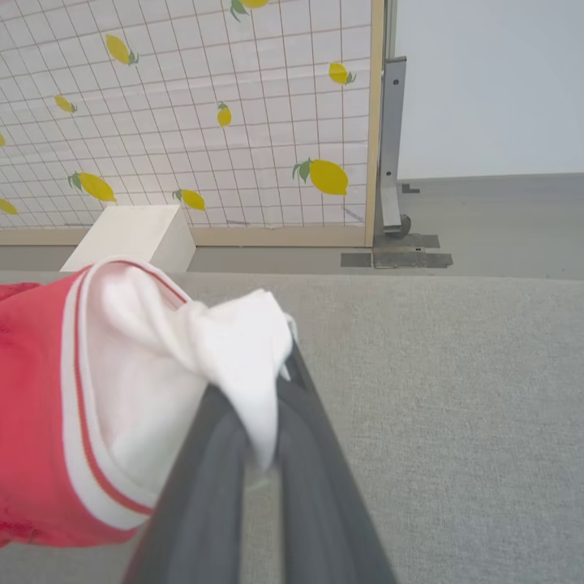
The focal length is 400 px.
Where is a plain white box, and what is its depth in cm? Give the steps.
Position in the image: (143, 234)
Endpoints: (83, 238), (191, 238)
Size in pixels = 191 - 83 = 108 px
Real size ≈ 27.3 cm
Depth = focal length · real size / size in pixels = 400 · 27.3 / 108 = 101.1 cm
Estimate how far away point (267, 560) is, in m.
0.270
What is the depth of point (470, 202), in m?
1.041
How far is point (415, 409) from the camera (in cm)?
32.9
